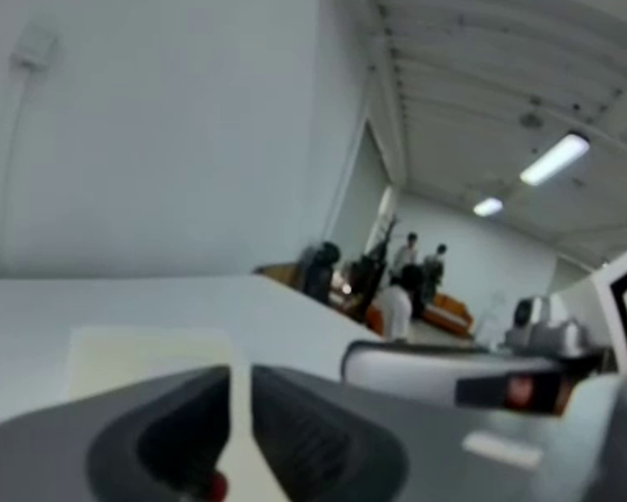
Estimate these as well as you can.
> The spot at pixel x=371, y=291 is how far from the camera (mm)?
3310
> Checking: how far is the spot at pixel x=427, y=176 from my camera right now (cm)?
437.1
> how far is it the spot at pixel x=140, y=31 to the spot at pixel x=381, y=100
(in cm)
238.2
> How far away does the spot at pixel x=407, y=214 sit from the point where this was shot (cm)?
494.7
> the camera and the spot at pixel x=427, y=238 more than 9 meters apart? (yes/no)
no
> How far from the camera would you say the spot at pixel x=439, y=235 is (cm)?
484.2
